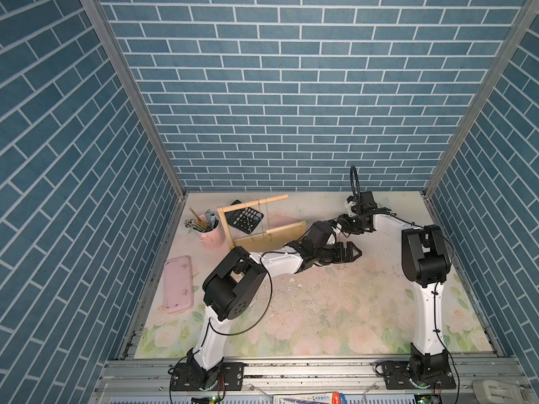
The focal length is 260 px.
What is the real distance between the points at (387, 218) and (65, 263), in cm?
84.3
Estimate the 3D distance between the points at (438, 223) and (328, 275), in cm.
60.4
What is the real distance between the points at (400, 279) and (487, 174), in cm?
47.2
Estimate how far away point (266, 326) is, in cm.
84.9
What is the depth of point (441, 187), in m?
1.19
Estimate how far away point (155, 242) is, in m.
1.06
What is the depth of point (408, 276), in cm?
63.9
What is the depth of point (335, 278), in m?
0.96
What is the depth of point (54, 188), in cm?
60.4
